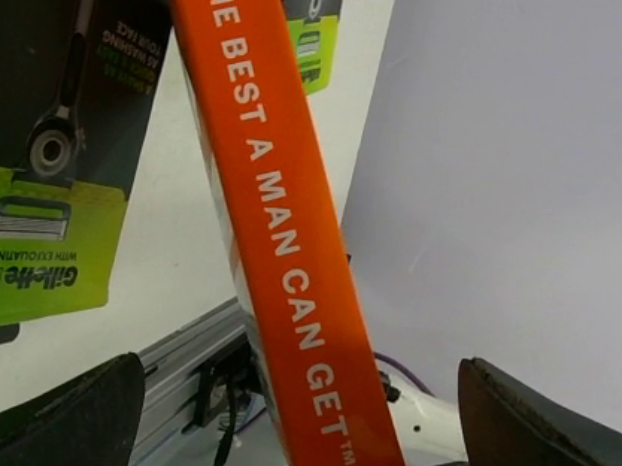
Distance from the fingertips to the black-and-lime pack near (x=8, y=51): 0.121 meters.
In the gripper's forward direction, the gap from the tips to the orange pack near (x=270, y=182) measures 0.029 meters.
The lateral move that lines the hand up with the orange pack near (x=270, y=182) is 0.008 meters left.
